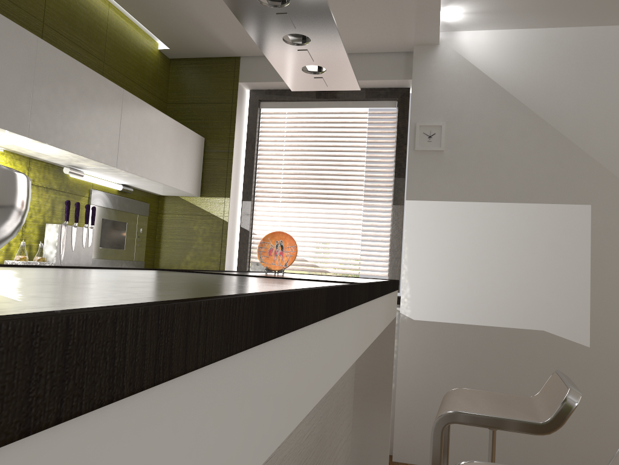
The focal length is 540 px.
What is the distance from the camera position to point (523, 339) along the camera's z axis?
3234 millimetres

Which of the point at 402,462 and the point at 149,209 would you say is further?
the point at 149,209

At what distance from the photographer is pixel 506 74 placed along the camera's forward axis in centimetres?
338

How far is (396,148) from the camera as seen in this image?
377cm

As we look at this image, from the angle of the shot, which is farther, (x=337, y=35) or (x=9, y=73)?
(x=9, y=73)

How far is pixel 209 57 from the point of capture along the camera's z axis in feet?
13.0

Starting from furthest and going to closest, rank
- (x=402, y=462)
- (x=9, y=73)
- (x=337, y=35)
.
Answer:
(x=402, y=462) > (x=9, y=73) > (x=337, y=35)

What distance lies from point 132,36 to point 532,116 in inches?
103

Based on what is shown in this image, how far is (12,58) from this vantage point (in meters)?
2.13

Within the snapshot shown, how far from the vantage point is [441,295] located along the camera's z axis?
132 inches

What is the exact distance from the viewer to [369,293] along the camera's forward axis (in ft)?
5.08

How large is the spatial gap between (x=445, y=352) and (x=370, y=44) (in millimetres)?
2044

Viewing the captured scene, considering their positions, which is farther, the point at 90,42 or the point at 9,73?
the point at 90,42

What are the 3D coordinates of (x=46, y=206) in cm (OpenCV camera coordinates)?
(-139, -14, 282)

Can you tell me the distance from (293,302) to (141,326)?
37cm

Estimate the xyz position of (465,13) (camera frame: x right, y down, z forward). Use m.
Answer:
(0.94, -1.32, 3.22)

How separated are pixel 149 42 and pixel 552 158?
2.78m

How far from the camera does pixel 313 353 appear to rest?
2.80 feet

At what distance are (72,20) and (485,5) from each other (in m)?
2.34

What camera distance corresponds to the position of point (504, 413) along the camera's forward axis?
173cm

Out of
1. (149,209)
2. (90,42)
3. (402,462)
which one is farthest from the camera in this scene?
(149,209)

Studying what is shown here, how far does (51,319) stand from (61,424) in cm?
6

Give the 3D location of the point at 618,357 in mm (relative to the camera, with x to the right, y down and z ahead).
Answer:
(1795, 725, 3113)
